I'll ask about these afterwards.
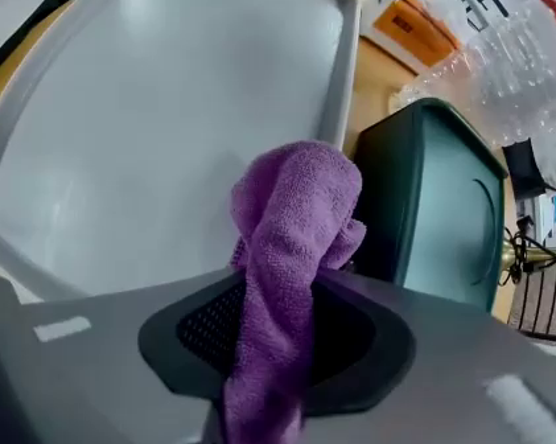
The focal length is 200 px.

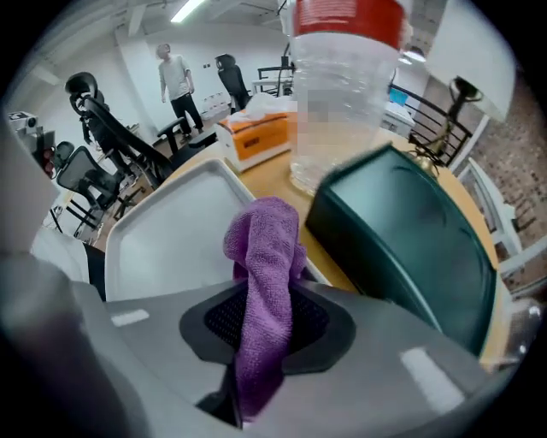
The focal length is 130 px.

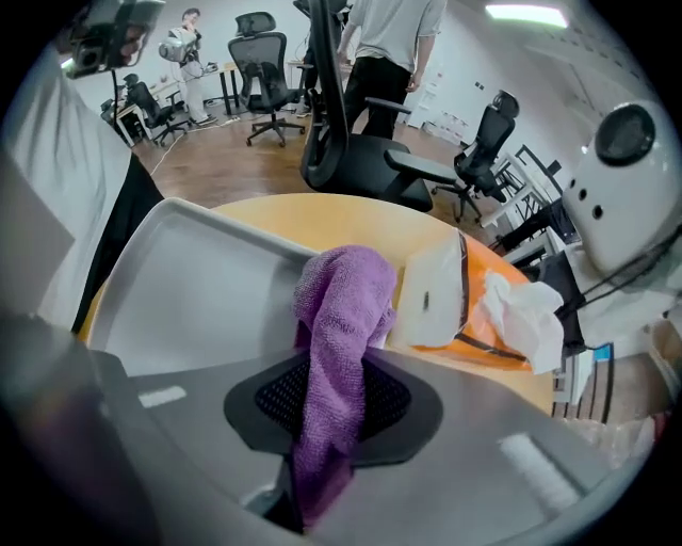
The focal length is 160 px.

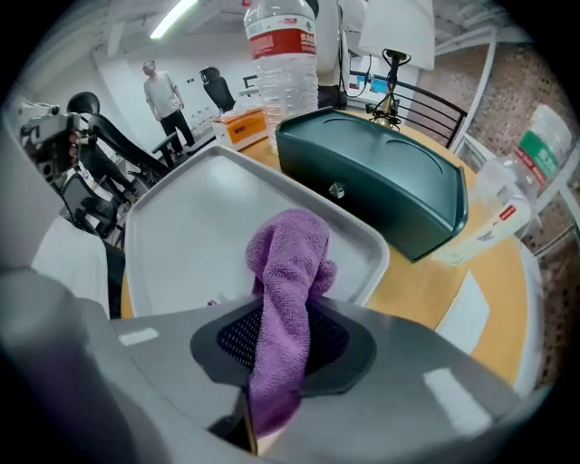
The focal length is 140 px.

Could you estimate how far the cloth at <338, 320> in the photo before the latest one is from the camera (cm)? 9.0 centimeters
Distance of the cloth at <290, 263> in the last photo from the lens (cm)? 9.3 centimeters
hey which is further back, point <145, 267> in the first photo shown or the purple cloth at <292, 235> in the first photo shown point <145, 267> in the first photo shown
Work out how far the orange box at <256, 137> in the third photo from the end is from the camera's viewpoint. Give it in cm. 16.8 centimeters
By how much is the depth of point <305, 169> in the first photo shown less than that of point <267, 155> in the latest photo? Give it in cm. 17.5 centimeters
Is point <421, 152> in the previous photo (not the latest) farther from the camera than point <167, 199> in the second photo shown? yep
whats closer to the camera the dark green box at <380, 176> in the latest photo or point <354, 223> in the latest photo the dark green box at <380, 176> in the latest photo
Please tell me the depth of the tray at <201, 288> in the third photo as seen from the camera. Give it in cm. 11.7 centimeters
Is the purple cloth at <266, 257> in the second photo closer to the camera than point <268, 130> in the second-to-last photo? yep
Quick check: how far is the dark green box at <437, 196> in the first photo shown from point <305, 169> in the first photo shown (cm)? 8.9 centimeters
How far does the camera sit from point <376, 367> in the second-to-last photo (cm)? 7.4 centimeters
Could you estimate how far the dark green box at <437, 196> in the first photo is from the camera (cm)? 10.6 centimeters
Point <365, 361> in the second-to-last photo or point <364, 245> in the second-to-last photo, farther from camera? point <364, 245> in the second-to-last photo
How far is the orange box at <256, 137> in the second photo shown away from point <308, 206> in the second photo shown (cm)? 12.3 centimeters
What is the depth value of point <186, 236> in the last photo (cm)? 17.6 centimeters
